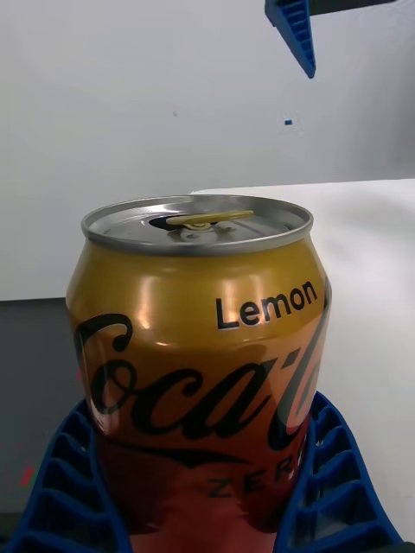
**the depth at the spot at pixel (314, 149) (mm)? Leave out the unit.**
1548

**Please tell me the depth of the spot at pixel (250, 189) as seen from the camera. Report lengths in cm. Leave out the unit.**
77.5

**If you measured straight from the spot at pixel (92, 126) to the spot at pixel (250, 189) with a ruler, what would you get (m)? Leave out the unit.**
1.080

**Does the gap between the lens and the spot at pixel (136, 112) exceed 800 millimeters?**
yes

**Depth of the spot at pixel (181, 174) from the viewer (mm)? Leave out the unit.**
1627

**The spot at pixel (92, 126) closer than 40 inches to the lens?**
no

